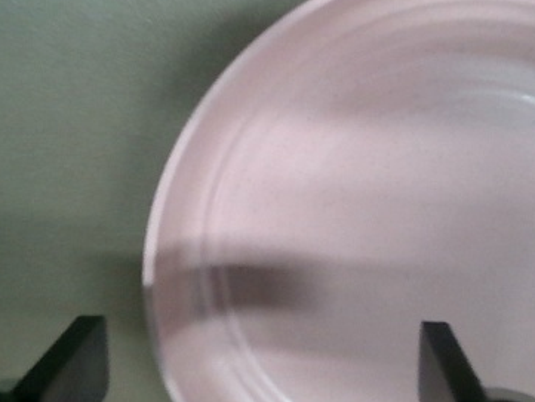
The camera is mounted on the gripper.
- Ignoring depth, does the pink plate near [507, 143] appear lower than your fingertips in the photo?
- No.
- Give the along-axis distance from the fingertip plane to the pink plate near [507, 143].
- 2.4 cm.
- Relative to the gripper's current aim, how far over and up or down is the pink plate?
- Right by 7.7 cm, up by 5.9 cm.
